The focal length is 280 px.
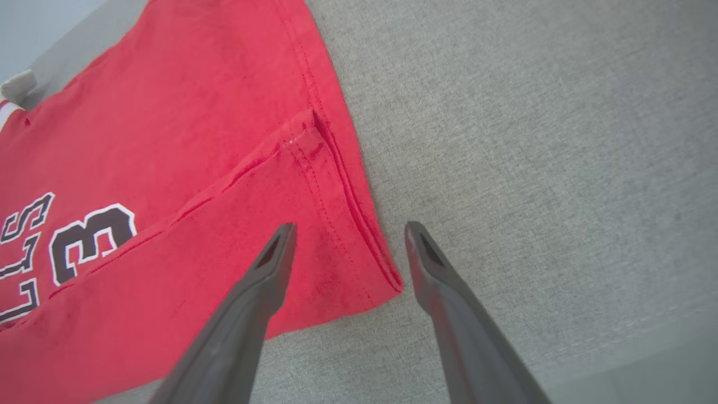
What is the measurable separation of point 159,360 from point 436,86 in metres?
0.201

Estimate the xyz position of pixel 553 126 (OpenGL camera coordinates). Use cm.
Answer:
(8.1, 3.0, -11.1)

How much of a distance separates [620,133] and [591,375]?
0.307ft

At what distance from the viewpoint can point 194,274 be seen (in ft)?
0.481

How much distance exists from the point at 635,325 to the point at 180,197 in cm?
21.6

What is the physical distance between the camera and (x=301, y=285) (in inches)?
5.12

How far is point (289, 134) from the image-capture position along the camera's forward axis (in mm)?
133

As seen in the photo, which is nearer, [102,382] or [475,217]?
[475,217]

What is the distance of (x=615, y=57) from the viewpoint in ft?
0.362

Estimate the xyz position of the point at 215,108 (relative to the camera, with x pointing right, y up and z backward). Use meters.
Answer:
(-0.081, 0.052, -0.156)

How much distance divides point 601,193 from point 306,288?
0.129 metres

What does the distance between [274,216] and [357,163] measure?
0.160 feet

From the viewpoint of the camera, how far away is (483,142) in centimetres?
11.6

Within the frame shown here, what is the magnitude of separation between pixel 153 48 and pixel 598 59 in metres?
0.247

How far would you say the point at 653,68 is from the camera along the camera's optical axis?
0.106 meters

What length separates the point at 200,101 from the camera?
159 mm

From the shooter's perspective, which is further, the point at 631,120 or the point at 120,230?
the point at 120,230

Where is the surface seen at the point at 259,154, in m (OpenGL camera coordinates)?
(-0.049, 0.023, -0.138)

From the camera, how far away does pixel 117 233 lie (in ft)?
0.546

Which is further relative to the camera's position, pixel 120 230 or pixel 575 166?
pixel 120 230

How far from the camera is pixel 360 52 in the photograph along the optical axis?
0.455ft
